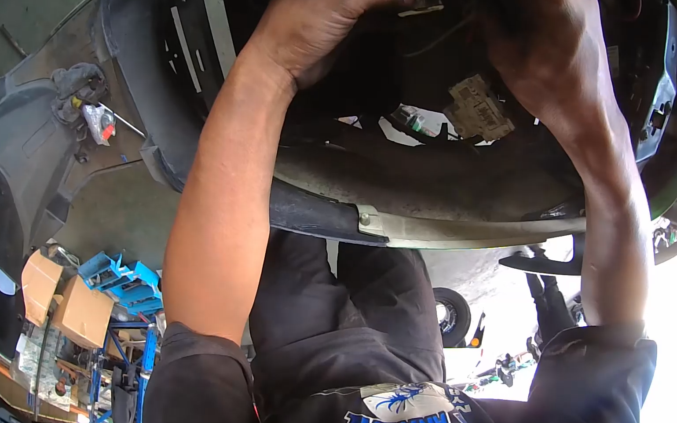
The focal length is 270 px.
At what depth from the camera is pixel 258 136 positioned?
17.5 cm

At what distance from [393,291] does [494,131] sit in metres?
0.318

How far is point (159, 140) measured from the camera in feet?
0.827

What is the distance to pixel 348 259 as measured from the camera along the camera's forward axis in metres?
0.568

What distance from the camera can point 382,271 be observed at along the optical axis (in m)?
0.503

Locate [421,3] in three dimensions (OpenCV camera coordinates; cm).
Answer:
(6.4, -15.6, 15.4)

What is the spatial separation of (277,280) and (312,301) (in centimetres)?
6.9

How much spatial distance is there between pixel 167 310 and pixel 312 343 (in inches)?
9.95

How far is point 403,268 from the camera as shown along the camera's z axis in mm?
482

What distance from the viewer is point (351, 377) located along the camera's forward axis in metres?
0.349

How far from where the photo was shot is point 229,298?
0.670ft

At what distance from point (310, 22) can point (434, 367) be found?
0.504 m

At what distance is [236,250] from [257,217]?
3.1cm

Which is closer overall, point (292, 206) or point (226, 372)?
point (226, 372)

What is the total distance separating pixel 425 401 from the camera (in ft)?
0.666

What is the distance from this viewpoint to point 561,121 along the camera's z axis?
4.19 inches

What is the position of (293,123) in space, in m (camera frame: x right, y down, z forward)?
(-0.065, -0.128, 0.377)

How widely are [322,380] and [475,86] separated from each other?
1.394 ft

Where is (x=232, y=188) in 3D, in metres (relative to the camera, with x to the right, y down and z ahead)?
(-0.073, -0.016, 0.179)
